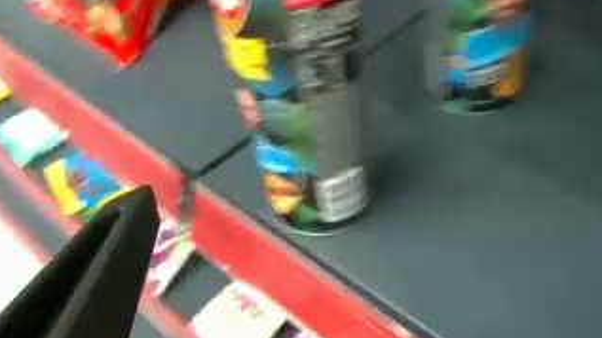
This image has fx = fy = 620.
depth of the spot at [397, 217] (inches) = 15
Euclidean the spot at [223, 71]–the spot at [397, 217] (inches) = 9
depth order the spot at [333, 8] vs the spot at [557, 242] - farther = spot at [557, 242]
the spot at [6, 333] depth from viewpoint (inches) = 3
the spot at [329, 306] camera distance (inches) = 14
